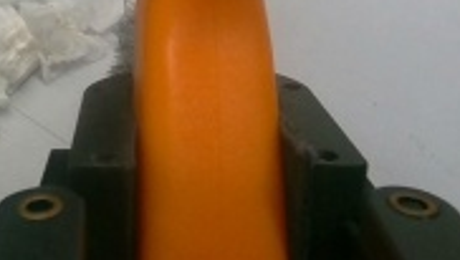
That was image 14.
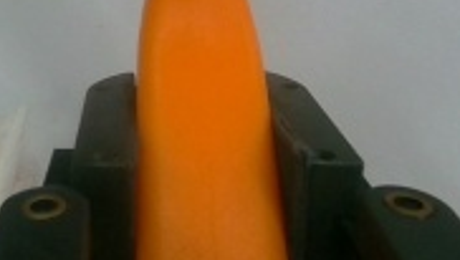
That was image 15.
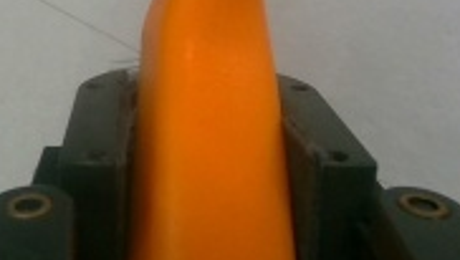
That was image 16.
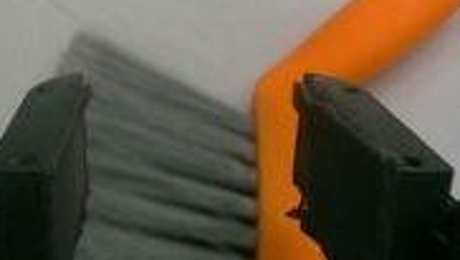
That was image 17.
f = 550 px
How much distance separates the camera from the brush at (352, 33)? It's roughly 183 mm from the lens.
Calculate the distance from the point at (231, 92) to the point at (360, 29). 46 mm
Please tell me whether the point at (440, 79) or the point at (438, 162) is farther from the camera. It's the point at (440, 79).
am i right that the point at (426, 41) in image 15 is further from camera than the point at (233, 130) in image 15 yes
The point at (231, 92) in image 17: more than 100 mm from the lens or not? yes
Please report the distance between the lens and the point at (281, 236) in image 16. Approximately 80 mm.
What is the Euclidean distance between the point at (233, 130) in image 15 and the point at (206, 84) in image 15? Roughly 10 mm.
